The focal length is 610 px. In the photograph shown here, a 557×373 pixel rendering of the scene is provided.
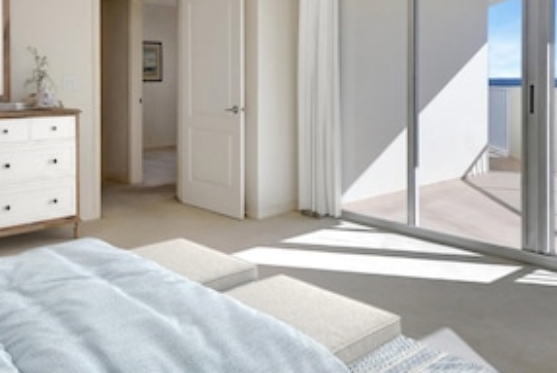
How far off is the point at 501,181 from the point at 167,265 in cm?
363

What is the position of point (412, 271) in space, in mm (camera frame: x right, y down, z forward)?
(869, 545, 4038)

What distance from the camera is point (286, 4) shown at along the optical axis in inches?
222

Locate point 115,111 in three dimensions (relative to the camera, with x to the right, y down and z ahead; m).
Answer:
(-2.08, -0.96, 7.68)

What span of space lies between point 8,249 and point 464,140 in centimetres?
400

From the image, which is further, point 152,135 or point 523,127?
point 152,135

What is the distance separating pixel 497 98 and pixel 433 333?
2.45 meters

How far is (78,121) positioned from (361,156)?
259cm

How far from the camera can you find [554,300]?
3.51 meters

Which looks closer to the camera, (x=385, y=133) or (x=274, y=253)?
(x=274, y=253)

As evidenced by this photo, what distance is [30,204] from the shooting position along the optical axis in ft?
14.9

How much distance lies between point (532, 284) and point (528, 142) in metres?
0.94

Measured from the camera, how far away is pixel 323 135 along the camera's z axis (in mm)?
5472

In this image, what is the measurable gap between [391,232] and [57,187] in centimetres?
268

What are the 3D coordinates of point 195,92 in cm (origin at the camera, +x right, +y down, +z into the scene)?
(-83, -94, 600)

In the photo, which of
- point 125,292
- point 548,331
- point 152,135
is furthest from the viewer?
point 152,135

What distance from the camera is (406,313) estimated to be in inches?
129

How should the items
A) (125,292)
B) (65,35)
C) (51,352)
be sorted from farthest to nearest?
(65,35) > (125,292) > (51,352)

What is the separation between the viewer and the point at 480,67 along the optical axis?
497 centimetres

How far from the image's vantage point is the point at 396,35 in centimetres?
554

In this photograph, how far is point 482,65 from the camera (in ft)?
16.1

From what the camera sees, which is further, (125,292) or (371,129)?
(371,129)

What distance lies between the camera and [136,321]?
1696 millimetres
